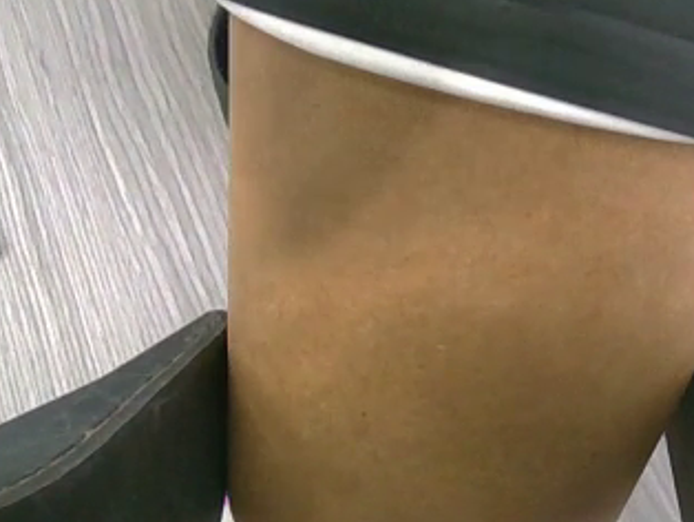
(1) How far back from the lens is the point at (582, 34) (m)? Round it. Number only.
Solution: 0.08
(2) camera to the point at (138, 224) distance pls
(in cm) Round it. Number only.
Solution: 33
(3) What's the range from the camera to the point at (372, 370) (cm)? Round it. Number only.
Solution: 10
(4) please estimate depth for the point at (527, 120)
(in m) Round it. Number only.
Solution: 0.08
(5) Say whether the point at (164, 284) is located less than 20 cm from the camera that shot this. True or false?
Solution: false
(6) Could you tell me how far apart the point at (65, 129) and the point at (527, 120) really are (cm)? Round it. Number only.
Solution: 29
